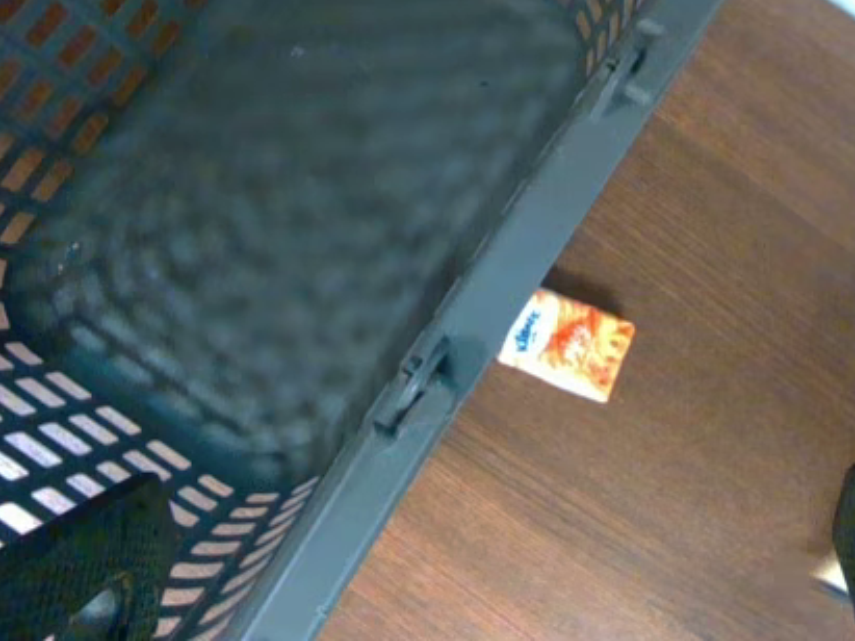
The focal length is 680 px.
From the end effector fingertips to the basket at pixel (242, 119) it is 15.7 inches.
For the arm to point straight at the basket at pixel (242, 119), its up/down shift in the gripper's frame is 1.3 inches down.
